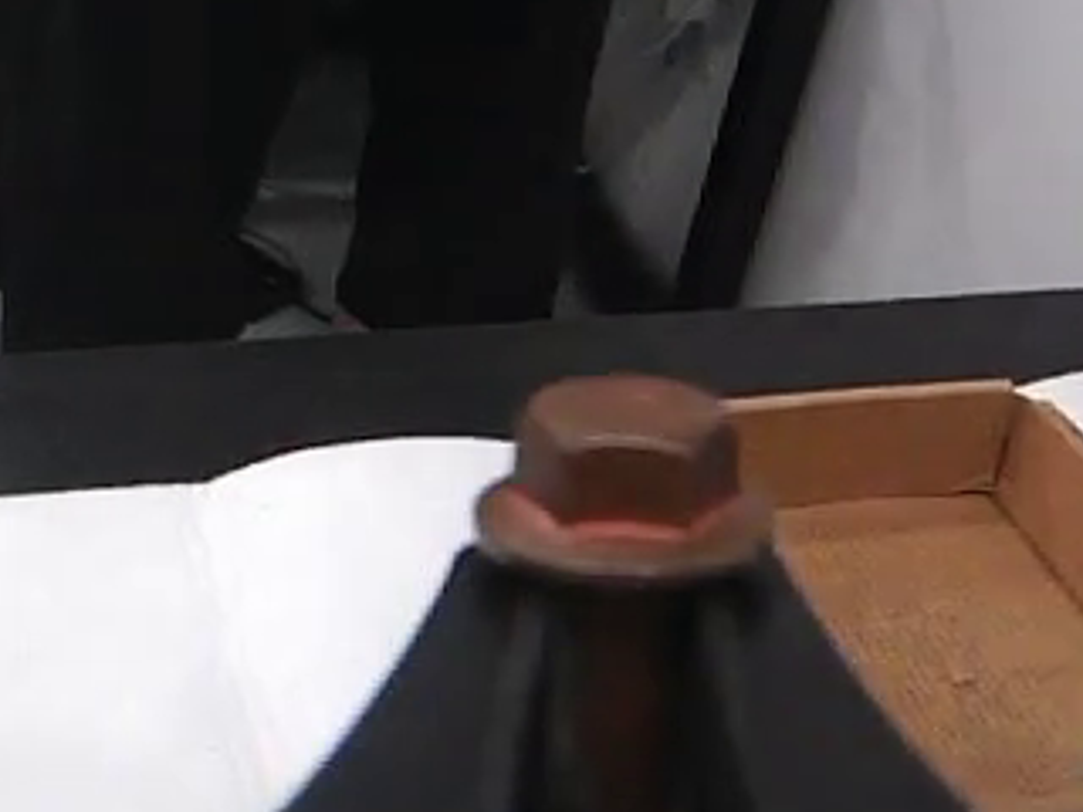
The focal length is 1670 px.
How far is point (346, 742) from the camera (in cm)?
8.8
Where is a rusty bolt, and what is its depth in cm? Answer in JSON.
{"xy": [624, 488], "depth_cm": 10.8}
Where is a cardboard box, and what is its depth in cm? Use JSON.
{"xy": [983, 570], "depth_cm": 53.0}
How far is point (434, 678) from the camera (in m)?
0.094
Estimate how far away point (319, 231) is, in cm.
196.6
